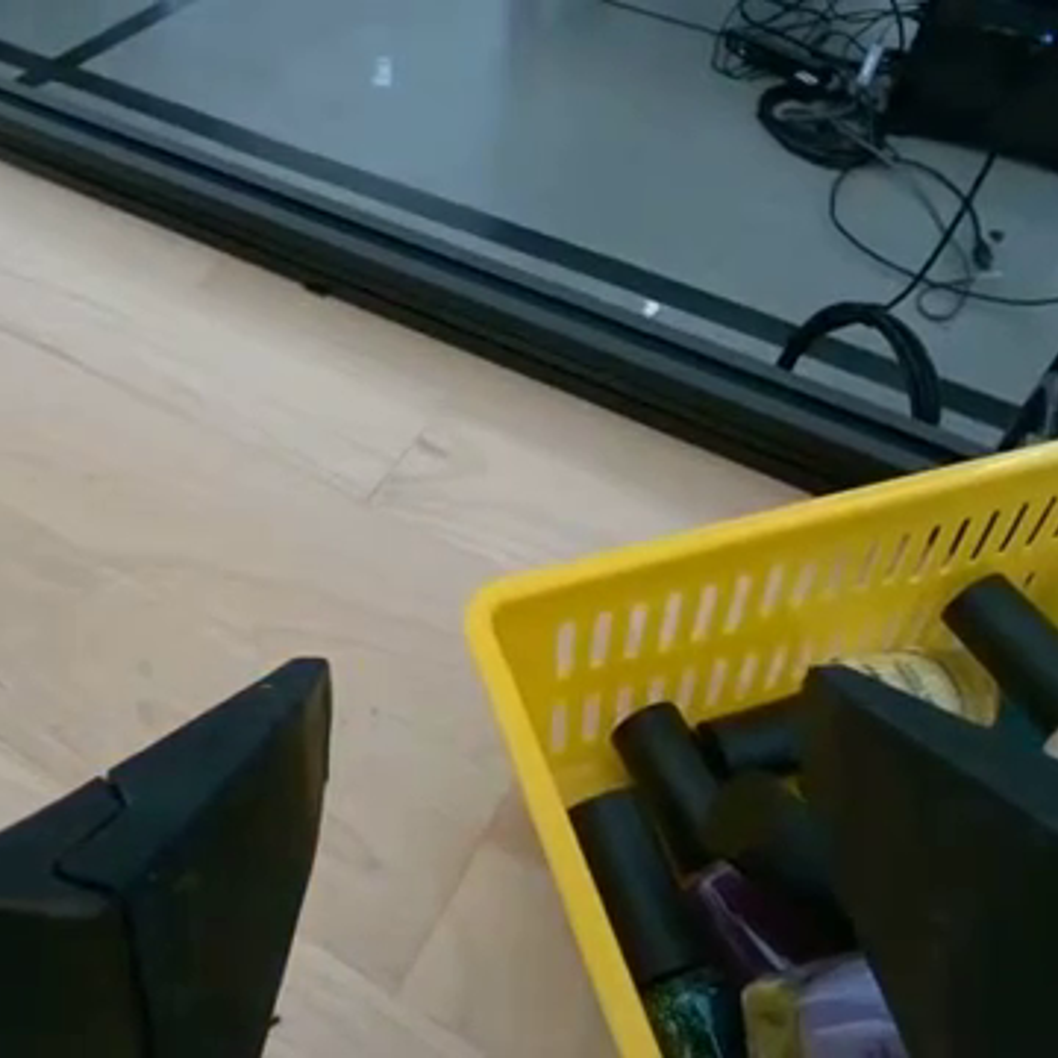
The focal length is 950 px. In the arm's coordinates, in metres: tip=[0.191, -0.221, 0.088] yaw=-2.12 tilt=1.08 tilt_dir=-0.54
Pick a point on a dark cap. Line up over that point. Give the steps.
Dark cap: at (650, 915)
Going straight down, the gripper lands at: (536, 824)
Offset right in the picture ≈ 0.022 m
Offset up in the picture ≈ -0.001 m
Picture right, in the arm's axes = (cos(yaw), sin(yaw)) = (cos(-2.12), sin(-2.12)) = (-0.522, -0.853)
Picture up, in the arm's axes = (-sin(yaw), cos(yaw)) = (0.853, -0.522)
Move = offset right · picture right + offset up · picture up = 0.022 · (-0.522, -0.853) + (-0.001) · (0.853, -0.522) = (-0.012, -0.018) m
Target = tip + move = (0.191, -0.221) + (-0.012, -0.018) = (0.179, -0.239) m
Length of the move = √((-0.012)² + (-0.018)²) = 0.022 m
Already lined up (within 0.02 m)? 0.022 ≥ 0.02, so no
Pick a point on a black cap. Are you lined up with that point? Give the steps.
Black cap: at (1050, 674)
Going straight down, the gripper lands at: (536, 824)
Offset right in the picture ≈ 0.102 m
Offset up in the picture ≈ 0.042 m
Picture right, in the arm's axes = (cos(yaw), sin(yaw)) = (cos(-2.12), sin(-2.12)) = (-0.522, -0.853)
Picture up, in the arm's axes = (-sin(yaw), cos(yaw)) = (0.853, -0.522)
Move = offset right · picture right + offset up · picture up = 0.102 · (-0.522, -0.853) + 0.042 · (0.853, -0.522) = (-0.017, -0.109) m
Target = tip + move = (0.191, -0.221) + (-0.017, -0.109) = (0.174, -0.330) m
Length of the move = √((-0.017)² + (-0.109)²) = 0.110 m
Lined up (within 0.02 m)? 0.110 ≥ 0.02, so no
